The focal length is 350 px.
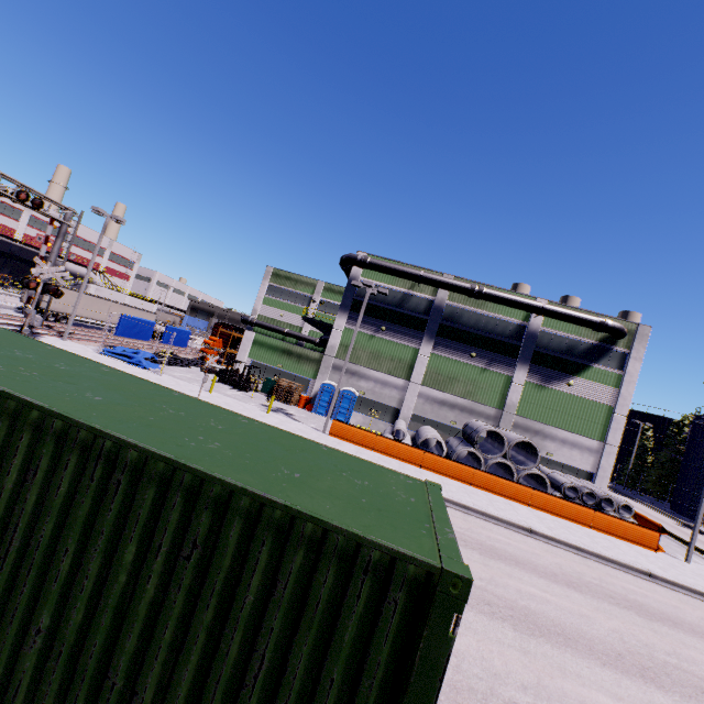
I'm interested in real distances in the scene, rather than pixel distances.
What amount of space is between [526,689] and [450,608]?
22.5 feet

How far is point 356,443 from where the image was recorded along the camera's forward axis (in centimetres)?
2181

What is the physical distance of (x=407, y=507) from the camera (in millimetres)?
3275

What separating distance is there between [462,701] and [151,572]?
6210 millimetres

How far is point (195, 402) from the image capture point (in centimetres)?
477

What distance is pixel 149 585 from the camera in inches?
103

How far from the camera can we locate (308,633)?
94.7 inches

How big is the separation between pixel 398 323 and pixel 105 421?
96.0 feet

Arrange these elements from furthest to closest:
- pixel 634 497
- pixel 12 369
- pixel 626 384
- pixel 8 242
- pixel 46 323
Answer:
1. pixel 8 242
2. pixel 634 497
3. pixel 46 323
4. pixel 626 384
5. pixel 12 369

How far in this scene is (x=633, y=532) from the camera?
19.1 meters

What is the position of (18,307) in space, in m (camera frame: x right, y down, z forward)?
(-34.80, -4.64, 36.69)

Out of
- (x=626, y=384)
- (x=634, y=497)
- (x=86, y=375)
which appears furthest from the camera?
(x=634, y=497)

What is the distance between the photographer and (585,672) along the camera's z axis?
7.57 metres

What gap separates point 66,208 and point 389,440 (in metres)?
25.3

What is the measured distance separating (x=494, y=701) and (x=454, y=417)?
24.7 m

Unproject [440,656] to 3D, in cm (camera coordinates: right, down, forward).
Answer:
(56, 192, 222)

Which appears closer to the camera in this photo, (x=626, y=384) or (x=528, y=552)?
(x=528, y=552)

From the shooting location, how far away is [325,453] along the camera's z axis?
425cm

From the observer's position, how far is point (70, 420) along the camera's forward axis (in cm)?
284

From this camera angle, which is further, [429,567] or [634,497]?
[634,497]

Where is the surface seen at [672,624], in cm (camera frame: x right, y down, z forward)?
(1033, 877, 1134)

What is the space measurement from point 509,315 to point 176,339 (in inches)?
1279
